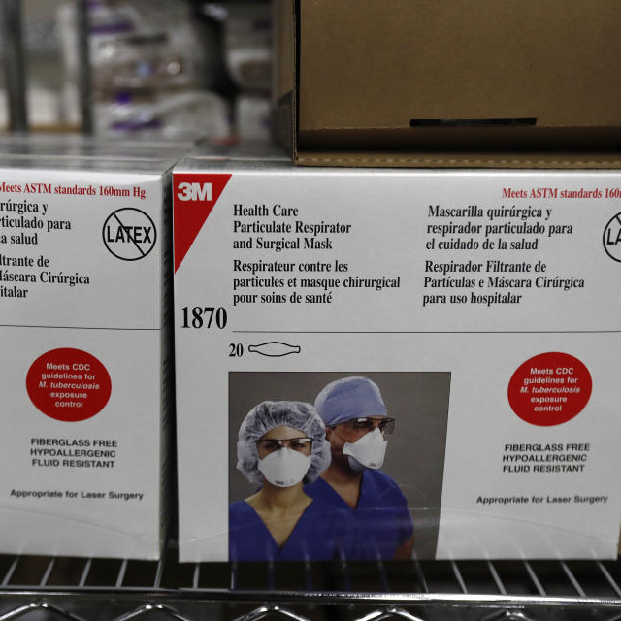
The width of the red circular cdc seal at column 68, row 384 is 0.04 metres.
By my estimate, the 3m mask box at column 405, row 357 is 0.39 metres from the camera.
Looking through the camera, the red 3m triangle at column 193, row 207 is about 0.37 metres away.
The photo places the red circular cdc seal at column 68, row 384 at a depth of 0.39 metres.
